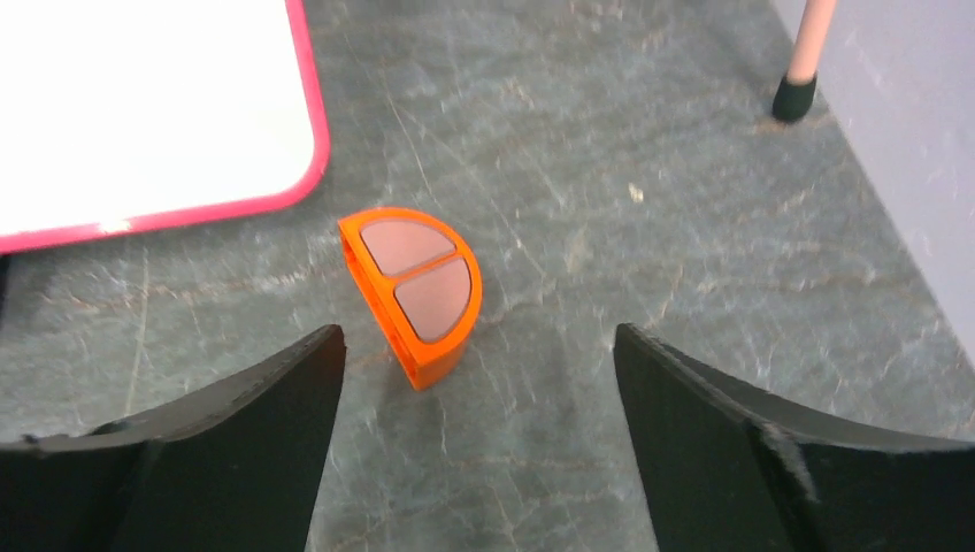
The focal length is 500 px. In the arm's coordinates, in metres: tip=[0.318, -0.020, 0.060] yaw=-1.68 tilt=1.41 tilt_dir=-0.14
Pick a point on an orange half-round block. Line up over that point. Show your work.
Orange half-round block: pixel (411, 261)
Spot straight below the gripper: (462, 386)
Gap right in the image ~ -0.023 m
Gap up in the image ~ 0.034 m
Image right, in the arm's axes = (cos(yaw), sin(yaw)) = (cos(-1.68), sin(-1.68)) = (-0.109, -0.994)
Image up, in the arm's axes = (-sin(yaw), cos(yaw)) = (0.994, -0.109)
Move = gap right * image right + gap up * image up = -0.023 * (-0.109, -0.994) + 0.034 * (0.994, -0.109) = (0.036, 0.019) m
Target = tip + move = (0.318, -0.020) + (0.036, 0.019) = (0.354, -0.001) m
Distance to move = sqrt(0.036**2 + 0.019**2) = 0.041 m
Already lined up (within 0.02 m)? 0.041 >= 0.02, so no
